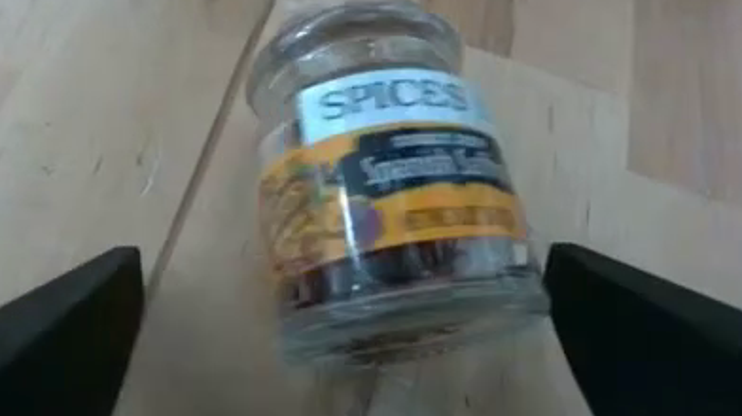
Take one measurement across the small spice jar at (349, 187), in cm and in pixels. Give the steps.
Real span ≈ 3.6 cm
Endpoints: (260, 212), (497, 148)
Apparent span = √((497 − 260)² + (212 − 148)²) = 245 px
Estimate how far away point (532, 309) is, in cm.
8.7
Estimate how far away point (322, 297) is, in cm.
8.1
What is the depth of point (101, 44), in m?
0.13
